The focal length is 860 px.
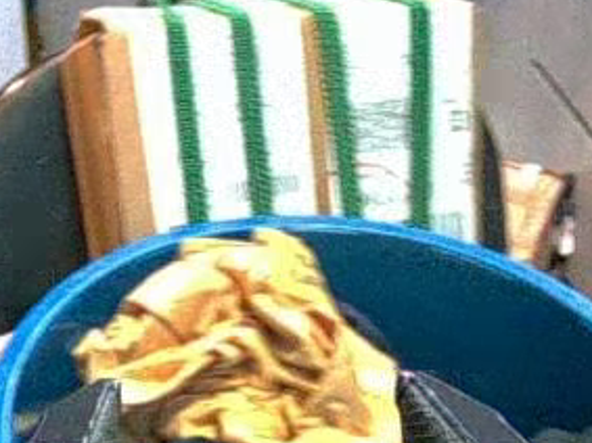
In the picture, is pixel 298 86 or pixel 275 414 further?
pixel 298 86

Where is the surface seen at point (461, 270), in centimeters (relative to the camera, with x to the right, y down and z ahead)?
(8.6, 2.7, 46.8)

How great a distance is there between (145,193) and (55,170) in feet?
0.328

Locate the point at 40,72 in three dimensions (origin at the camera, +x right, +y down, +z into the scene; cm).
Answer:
(-15.8, -9.4, 52.3)

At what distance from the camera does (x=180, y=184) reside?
0.470m

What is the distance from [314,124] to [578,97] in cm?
93.2

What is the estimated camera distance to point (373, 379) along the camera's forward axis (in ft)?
1.328

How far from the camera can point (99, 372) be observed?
1.249 ft

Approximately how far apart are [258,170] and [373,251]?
0.260 feet

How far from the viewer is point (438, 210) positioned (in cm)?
54.7

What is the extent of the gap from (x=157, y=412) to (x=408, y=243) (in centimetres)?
16.9

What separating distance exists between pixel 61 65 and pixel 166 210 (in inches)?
5.11

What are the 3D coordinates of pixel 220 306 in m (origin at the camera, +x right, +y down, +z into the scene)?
(-0.035, 0.040, 0.404)

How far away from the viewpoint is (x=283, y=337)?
404 mm

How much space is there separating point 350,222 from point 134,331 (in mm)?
151

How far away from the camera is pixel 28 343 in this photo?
1.174 ft

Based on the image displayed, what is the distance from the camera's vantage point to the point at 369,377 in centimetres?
40.4

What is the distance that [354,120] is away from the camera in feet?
1.699

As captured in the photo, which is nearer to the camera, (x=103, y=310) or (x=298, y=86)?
(x=103, y=310)

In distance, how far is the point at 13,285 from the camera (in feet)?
1.698
